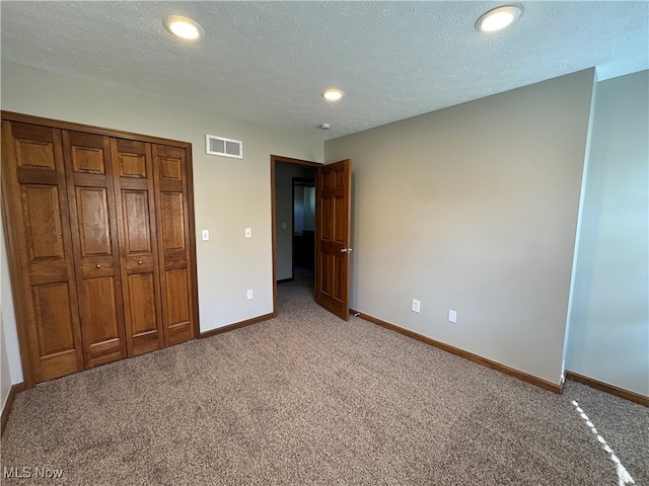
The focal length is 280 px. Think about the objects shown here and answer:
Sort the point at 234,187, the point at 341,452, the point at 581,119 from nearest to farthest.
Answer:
the point at 341,452, the point at 581,119, the point at 234,187

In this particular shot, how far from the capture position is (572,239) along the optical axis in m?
2.03

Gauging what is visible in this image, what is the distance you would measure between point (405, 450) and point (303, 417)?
0.66m

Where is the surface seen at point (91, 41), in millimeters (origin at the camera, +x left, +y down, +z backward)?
(1373, -1194, -1627)

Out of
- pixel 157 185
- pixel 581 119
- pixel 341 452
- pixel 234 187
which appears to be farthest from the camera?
pixel 234 187

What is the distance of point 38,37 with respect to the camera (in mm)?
1614

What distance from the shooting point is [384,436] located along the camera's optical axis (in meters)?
1.70

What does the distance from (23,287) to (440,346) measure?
3573 mm

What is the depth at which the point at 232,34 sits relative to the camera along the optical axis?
154 cm

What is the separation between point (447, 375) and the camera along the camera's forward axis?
2361mm

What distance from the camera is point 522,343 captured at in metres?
2.30

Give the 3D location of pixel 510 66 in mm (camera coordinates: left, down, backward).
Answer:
(-1254, -1193, -1858)

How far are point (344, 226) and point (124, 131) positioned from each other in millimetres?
2355

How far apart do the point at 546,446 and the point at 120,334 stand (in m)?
3.31

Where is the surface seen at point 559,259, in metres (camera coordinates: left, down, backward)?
(-1.78, 0.13, -2.09)

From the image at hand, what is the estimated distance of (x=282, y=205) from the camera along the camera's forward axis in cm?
536

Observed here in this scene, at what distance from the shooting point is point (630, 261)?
205 cm

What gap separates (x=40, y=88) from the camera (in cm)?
201

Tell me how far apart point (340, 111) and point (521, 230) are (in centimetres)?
195

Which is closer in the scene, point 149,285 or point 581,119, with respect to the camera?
point 581,119

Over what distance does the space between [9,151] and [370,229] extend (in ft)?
10.5

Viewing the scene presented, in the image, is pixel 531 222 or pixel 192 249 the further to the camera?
pixel 192 249

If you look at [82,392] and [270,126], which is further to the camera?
[270,126]
